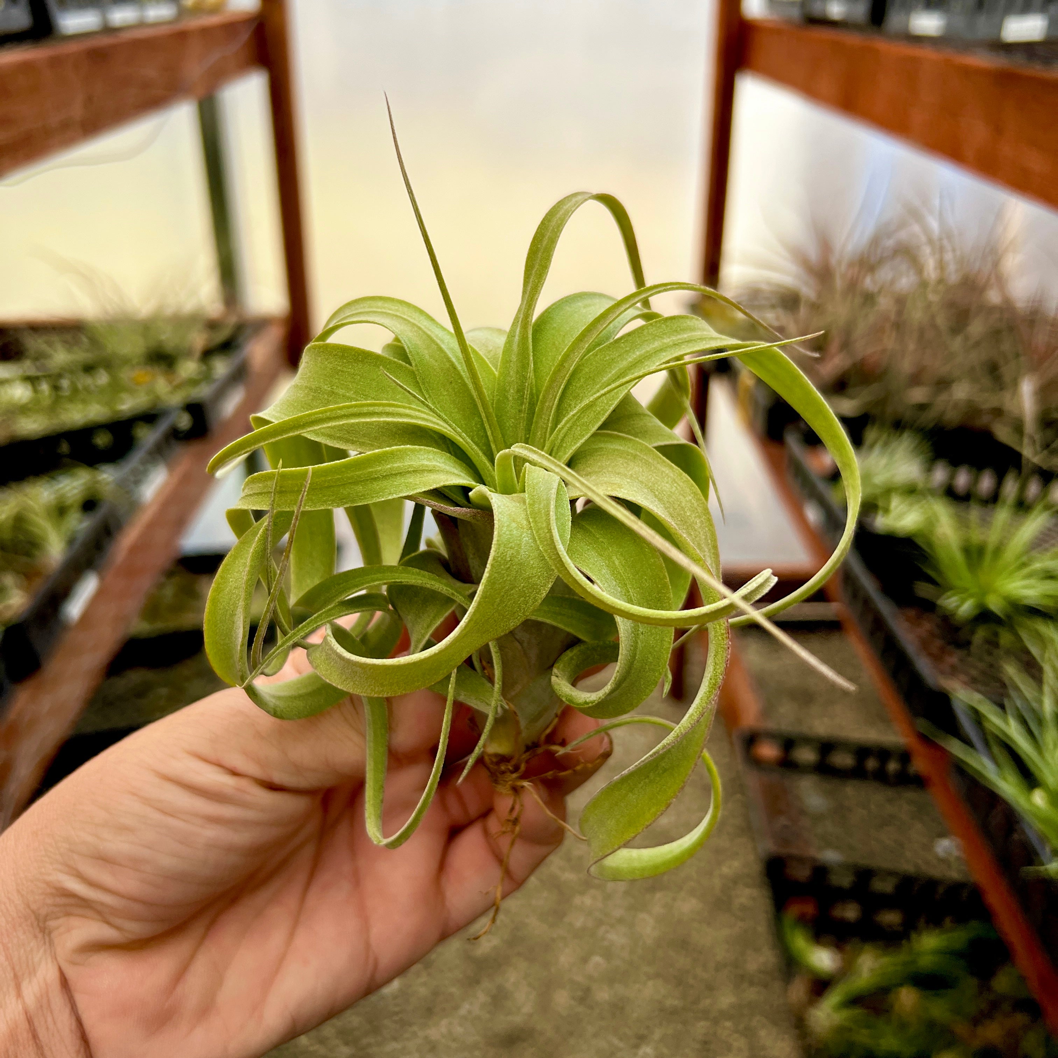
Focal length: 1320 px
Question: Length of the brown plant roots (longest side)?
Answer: about 48 millimetres

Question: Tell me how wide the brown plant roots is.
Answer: about 25 millimetres

